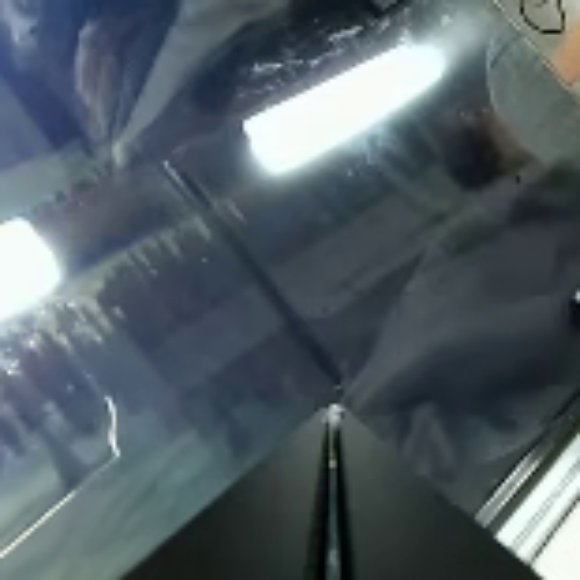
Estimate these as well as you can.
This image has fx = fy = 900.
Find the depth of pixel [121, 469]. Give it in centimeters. 62.1cm
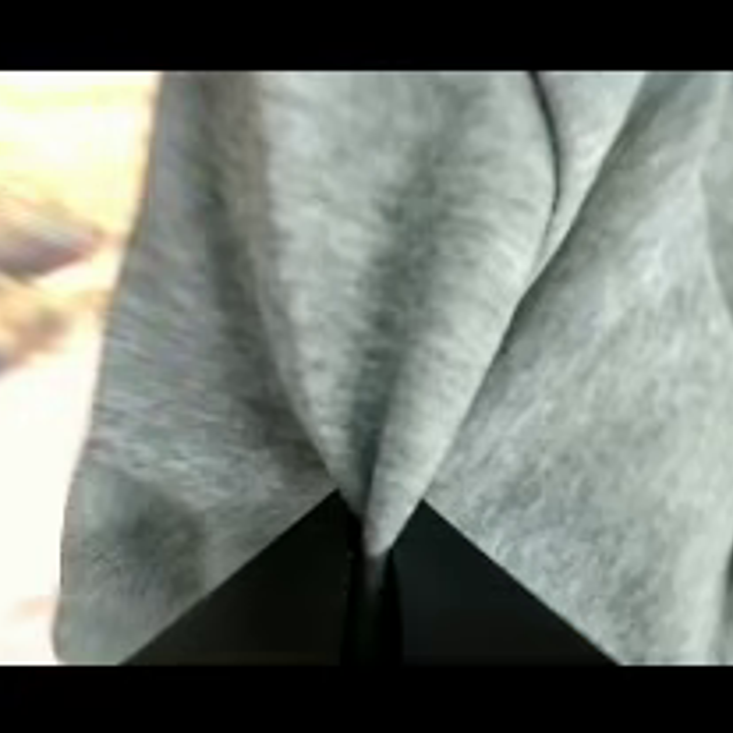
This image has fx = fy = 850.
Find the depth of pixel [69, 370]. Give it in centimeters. 19.7cm
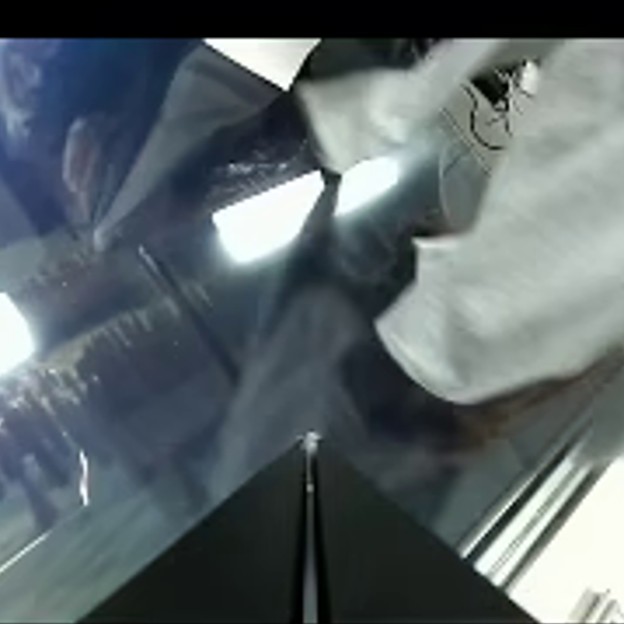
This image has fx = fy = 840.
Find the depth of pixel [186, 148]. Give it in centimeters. 85.2cm
